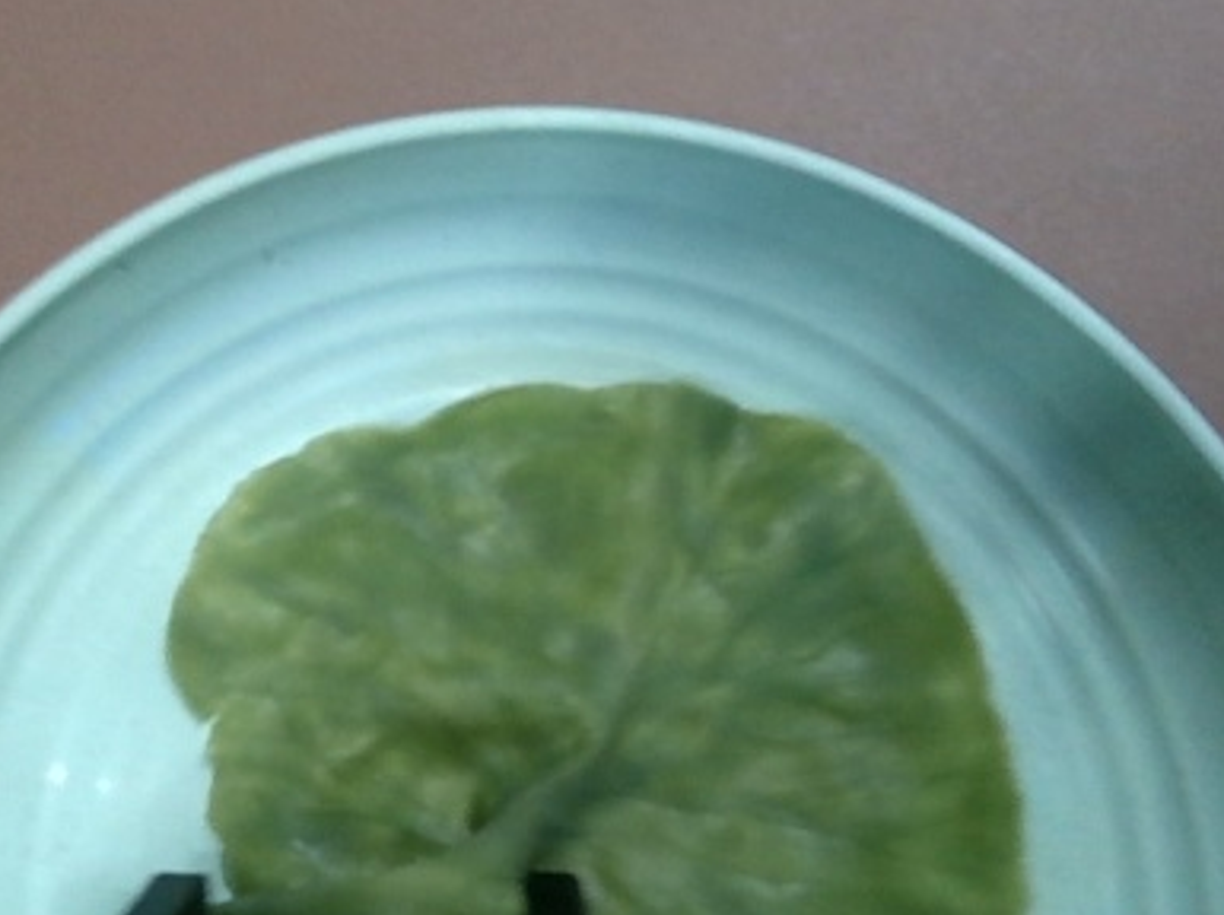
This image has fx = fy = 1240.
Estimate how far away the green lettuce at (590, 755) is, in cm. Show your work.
Actual size ≈ 10.5 cm
Opposite edges: (218, 912), (957, 602)
Apparent size = √((957 − 218)² + (912 − 602)²) = 801 px
Depth = focal length × actual size ÷ apparent size = 1240 × 10.5 ÷ 801 = 16.3 cm
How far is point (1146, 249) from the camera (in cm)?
19.6
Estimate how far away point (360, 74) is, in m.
0.201
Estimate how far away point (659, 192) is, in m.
0.172
